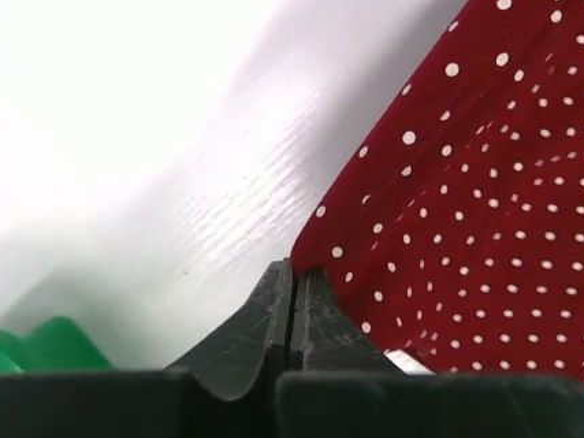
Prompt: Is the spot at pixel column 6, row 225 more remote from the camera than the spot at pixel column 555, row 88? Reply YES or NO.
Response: YES.

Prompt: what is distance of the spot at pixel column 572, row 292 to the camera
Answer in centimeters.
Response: Roughly 18.1 cm from the viewpoint.

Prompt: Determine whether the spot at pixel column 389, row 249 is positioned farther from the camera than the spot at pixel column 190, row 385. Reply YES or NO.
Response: YES.

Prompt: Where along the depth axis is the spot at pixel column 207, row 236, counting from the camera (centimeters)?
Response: Close to 25.0 cm.

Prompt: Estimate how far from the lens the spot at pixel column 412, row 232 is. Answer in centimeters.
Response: Estimated at 17.9 cm.

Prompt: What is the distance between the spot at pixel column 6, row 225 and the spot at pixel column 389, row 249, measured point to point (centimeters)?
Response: About 19.1 cm.

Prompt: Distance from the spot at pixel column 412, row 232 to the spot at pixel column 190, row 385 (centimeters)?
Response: Approximately 14.8 cm.

